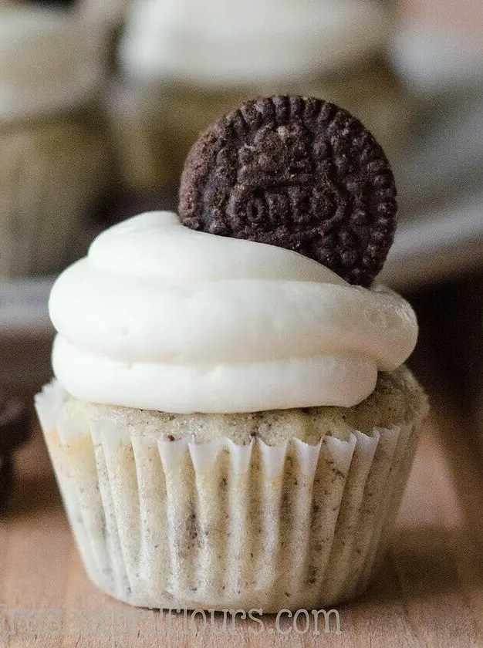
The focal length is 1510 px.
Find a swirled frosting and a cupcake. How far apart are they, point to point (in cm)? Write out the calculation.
Swirled frosting: at (219, 325), depth ~ 17.2 cm
Cupcake: at (240, 374), depth ~ 17.4 cm
Difference in the image plane ~ 0.6 cm
Depth difference = 17.4 - 17.2 = 0.2 cm
Distance = sqrt(difference in the image plane**2 + depth difference**2) = sqrt(0.6**2 + 0.2**2) = 0.6 cm
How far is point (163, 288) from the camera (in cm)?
17.6
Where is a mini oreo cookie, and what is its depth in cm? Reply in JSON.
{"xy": [295, 184], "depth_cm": 18.3}
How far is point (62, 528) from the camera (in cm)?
21.3
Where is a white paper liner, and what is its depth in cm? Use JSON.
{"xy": [227, 511], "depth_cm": 18.0}
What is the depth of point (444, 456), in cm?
23.7
